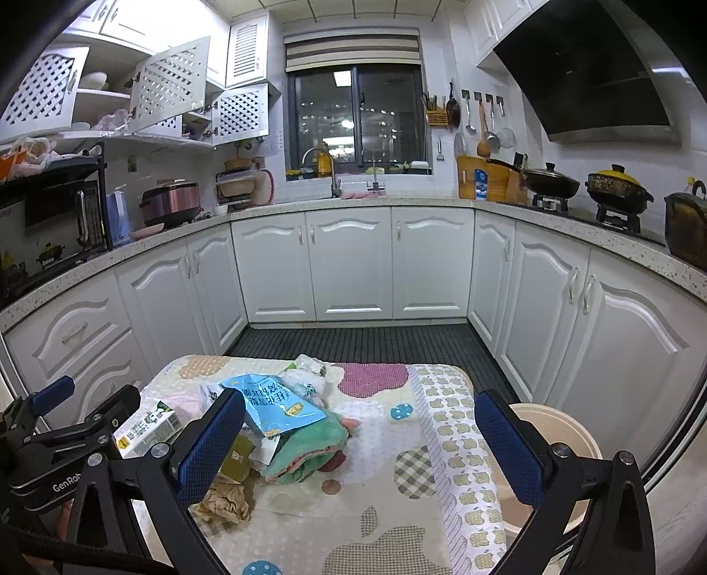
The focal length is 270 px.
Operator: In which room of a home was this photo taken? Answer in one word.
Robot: Kitchen
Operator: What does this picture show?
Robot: A robot's black grippers are in front of a table with a patterned cover and a pile of mixed items, with white cabinets, a sink and a stove behind it.
Operator: What's the camera's distance to the green cloth at pixel (309, 446) in inches?
Robot: 10.0in
Operator: Which is nearer in depth, the beige bin at pixel (561, 424) or the dark floor mat at pixel (362, 345)?
Robot: The beige bin
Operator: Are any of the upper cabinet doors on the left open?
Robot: Yes, some of the upper cabinet doors on the left are open.
Operator: Please give distance of the brown paper at pixel (227, 497) from the dark floor mat at pixel (362, 345). Answer in inches.
Robot: 51.2in
Operator: Tell me the distance between the camera and the brown paper at pixel (227, 497). Answer in inches.
Robot: 8.3in
